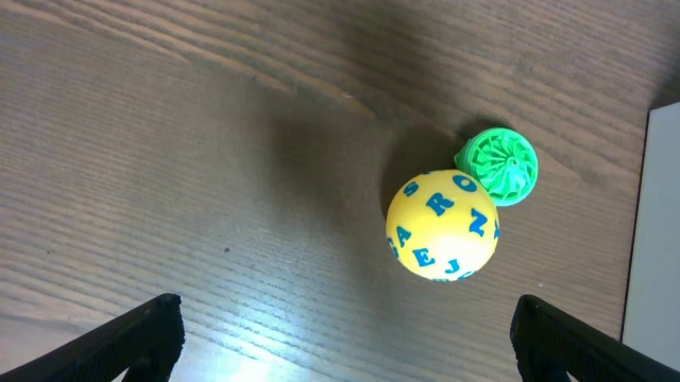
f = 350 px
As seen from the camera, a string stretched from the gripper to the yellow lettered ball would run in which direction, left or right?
right
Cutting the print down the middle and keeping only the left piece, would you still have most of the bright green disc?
no
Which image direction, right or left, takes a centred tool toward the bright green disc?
right
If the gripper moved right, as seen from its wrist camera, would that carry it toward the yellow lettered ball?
yes
